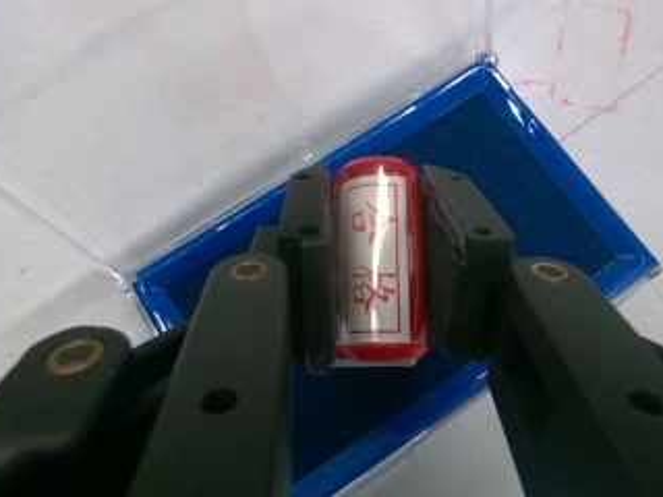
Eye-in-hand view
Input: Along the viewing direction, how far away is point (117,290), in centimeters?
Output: 15.0 cm.
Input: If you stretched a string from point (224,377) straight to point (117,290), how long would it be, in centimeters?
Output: 10.9 cm.
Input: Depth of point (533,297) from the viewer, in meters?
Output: 0.072 m.
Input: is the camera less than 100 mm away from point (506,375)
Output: Yes.
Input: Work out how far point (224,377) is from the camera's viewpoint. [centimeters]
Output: 5.8 cm.
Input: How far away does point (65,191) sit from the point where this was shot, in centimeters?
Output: 15.9 cm.
